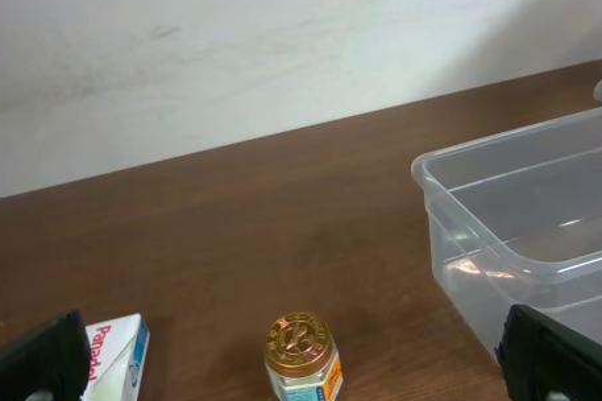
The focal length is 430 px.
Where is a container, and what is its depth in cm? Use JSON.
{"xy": [302, 351], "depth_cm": 23.6}
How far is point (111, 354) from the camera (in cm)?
28.2
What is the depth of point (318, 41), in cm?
58.7
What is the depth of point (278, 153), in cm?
57.3
